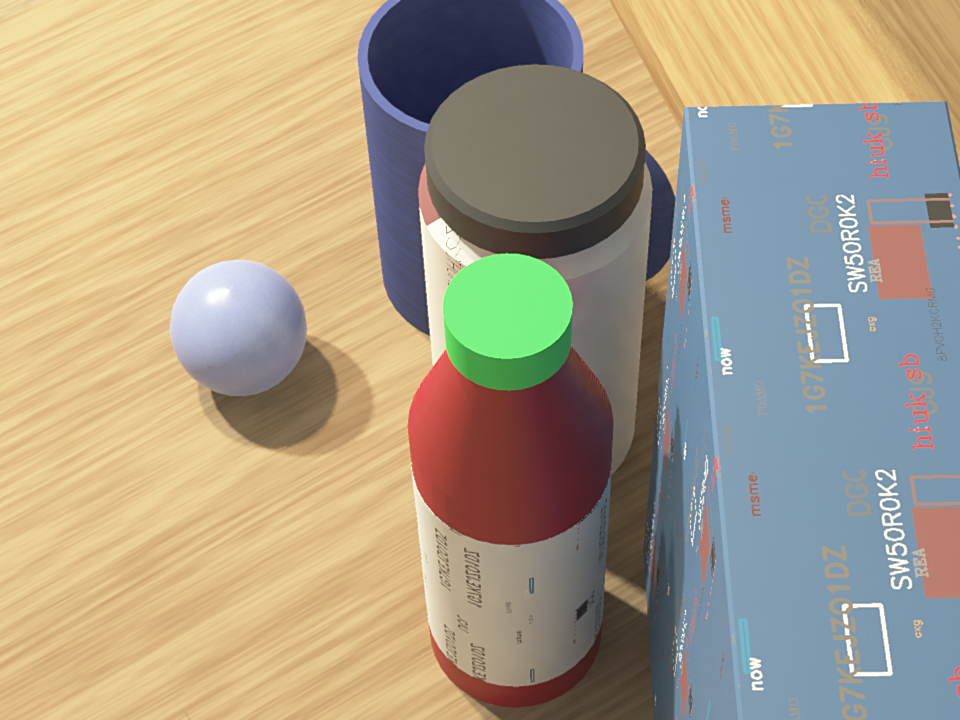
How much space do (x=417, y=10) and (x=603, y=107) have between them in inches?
4.21

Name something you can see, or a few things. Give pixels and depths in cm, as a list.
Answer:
- ball (238, 327): 59.1 cm

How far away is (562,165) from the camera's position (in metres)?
0.49

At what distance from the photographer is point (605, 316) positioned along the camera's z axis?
1.701 ft

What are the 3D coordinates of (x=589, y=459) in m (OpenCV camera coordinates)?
(0.027, 0.025, 0.466)

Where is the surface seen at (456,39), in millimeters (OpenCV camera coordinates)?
(-7, -102, 603)

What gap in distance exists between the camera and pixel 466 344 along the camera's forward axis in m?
0.43

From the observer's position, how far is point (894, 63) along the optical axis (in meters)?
0.68

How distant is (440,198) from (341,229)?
17.4cm

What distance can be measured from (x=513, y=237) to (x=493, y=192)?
13 mm

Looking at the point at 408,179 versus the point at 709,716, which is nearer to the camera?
the point at 709,716

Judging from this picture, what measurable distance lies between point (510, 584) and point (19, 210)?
0.27m

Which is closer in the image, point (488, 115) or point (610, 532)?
point (488, 115)

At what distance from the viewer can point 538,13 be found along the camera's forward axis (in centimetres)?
58.3

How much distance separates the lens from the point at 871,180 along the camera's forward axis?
40.5 cm

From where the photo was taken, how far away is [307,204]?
669 mm

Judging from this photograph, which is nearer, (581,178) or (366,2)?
(581,178)

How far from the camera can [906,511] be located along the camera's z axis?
0.36m
